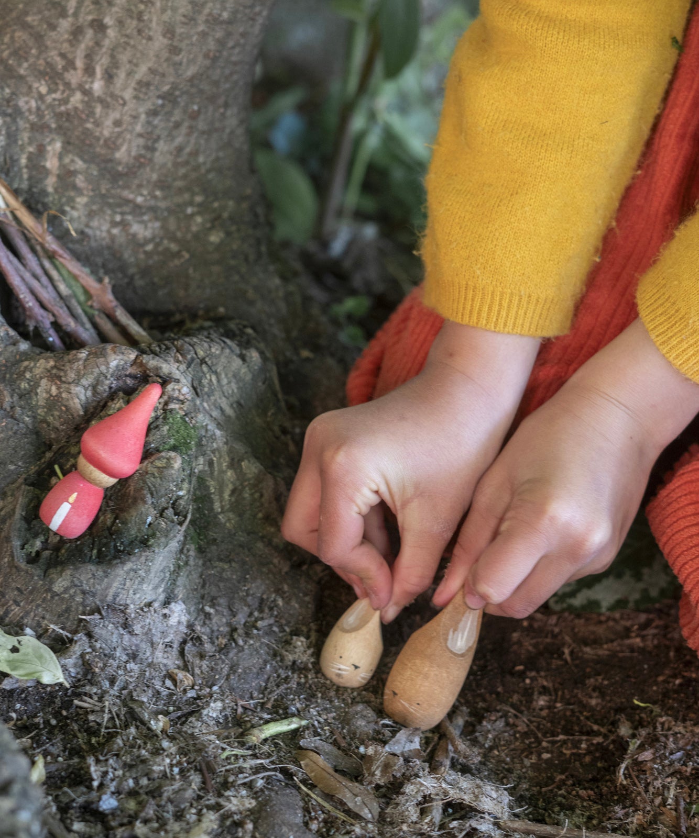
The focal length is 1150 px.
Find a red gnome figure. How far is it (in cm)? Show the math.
Location: (99, 466)
Edge pixels: (54, 531), (157, 384)
Size in the image = √((157 − 54)² + (531 − 384)²) = 179 px
True size ≈ 6.7 cm
Depth = focal length × true size / size in the image = 1150 × 6.7 / 179 = 43.0 cm
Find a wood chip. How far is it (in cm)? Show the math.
Location: (339, 785)
Edge pixels: (296, 752), (378, 815)
Size in the image = √((378 − 296)² + (815 − 752)²) = 103 px
True size ≈ 3.8 cm
Depth = focal length × true size / size in the image = 1150 × 3.8 / 103 = 42.4 cm
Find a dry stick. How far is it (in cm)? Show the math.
Location: (443, 762)
Edge pixels: (432, 827), (456, 711)
Size in the image = √((456 − 432)² + (827 − 711)²) = 118 px
True size ≈ 4.7 cm
Depth = focal length × true size / size in the image = 1150 × 4.7 / 118 = 45.8 cm
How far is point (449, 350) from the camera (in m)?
0.488
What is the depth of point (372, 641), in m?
0.472
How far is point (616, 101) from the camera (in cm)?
47.4
